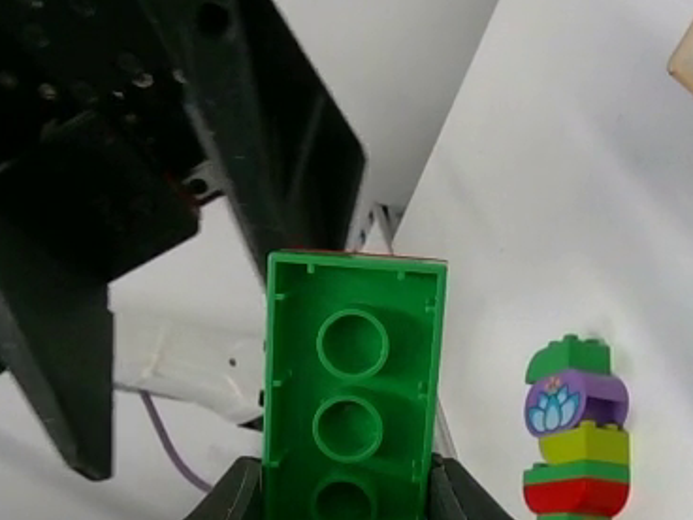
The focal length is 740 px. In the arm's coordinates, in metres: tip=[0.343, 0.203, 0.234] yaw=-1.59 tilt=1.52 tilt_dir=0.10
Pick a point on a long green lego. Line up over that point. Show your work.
Long green lego: at (354, 321)
Going straight down, the gripper lands at: (348, 470)
Offset right in the picture ≈ 0.027 m
Offset up in the picture ≈ 0.016 m
Picture right, in the arm's axes = (cos(yaw), sin(yaw)) = (cos(-1.59), sin(-1.59)) = (-0.019, -1.000)
Picture up, in the arm's axes = (-sin(yaw), cos(yaw)) = (1.000, -0.019)
Move = offset right × picture right + offset up × picture up = 0.027 × (-0.019, -1.000) + 0.016 × (1.000, -0.019) = (0.015, -0.027) m
Target = tip + move = (0.343, 0.203) + (0.015, -0.027) = (0.358, 0.176) m
Length of the move = √(0.015² + (-0.027)²) = 0.031 m
Lined up already (within 0.02 m)? 0.031 ≥ 0.02, so no
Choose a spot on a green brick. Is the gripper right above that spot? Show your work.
Green brick: at (571, 353)
Going straight down, the gripper lands at: (348, 470)
Offset right in the picture ≈ -0.169 m, ignoring height (the point only appears right of the landing spot because of the viewpoint)
Offset up in the picture ≈ 0.190 m
Picture right, in the arm's axes = (cos(yaw), sin(yaw)) = (cos(-1.59), sin(-1.59)) = (-0.019, -1.000)
Picture up, in the arm's axes = (-sin(yaw), cos(yaw)) = (1.000, -0.019)
Move = offset right × picture right + offset up × picture up = -0.169 × (-0.019, -1.000) + 0.190 × (1.000, -0.019) = (0.193, 0.165) m
Target = tip + move = (0.343, 0.203) + (0.193, 0.165) = (0.536, 0.368) m
Length of the move = √(0.193² + 0.165²) = 0.254 m
Lined up (within 0.02 m)? 0.254 ≥ 0.02, so no
